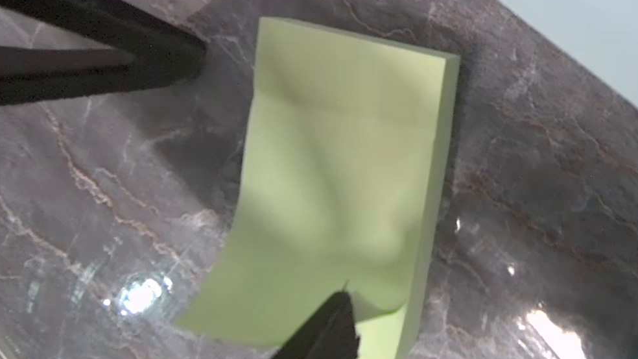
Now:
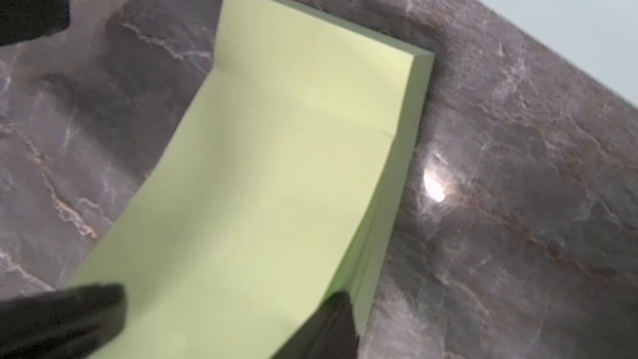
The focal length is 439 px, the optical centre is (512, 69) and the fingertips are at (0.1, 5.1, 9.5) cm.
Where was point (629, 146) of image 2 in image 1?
[624, 147]
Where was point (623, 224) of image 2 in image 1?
[615, 216]
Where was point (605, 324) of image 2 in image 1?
[593, 304]
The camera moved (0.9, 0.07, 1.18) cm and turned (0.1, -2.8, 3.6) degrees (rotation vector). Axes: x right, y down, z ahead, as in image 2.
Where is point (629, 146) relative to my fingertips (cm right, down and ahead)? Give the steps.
Match in image 1: (624, 147)
Lens distortion: small
Without the rotation = (624, 147) rotated by (-0.1, 2.8, -3.6) degrees = (652, 141)
Shift in x = 652 − 629 = 23 px
Pixels from centre = 652 − 512 = 140 px
Depth = (focal length × move right − pixels from centre × move ahead) / shift = (439 × 0.9 − 140 × 1.18) / 23 = (395.1 − 165.2) / 23 = 229.9 / 23 = 10.0 cm
Right of the camera ≈ 2.7 cm
Down from the camera ≈ 1.6 cm
Offset = (right, down, depth) − fingertips = (2.7, 1.6, 10.0) − (0.1, 5.1, 9.5) = (2.6, -3.5, 0.5) cm
Is that point where the fingertips would close? no
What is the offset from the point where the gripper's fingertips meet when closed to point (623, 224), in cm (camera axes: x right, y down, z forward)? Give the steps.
Match in image 1: (615, 216)
Lens distortion: small
Without the rotation = (615, 216) rotated by (-0.1, 2.8, -3.6) degrees = (647, 211)
Shift in x = 647 − 623 = 24 px
Pixels from centre = 647 − 512 = 135 px
Depth = (focal length × move right − pixels from centre × move ahead) / shift = (439 × 0.9 − 135 × 1.18) / 24 = (395.1 − 159.3) / 24 = 235.8 / 24 = 9.8 cm
Right of the camera ≈ 2.5 cm
Down from the camera ≈ 3.2 cm
Offset = (right, down, depth) − fingertips = (2.5, 3.2, 9.8) − (0.1, 5.1, 9.5) = (2.4, -1.9, 0.3) cm
Is that point where the fingertips would close? maybe
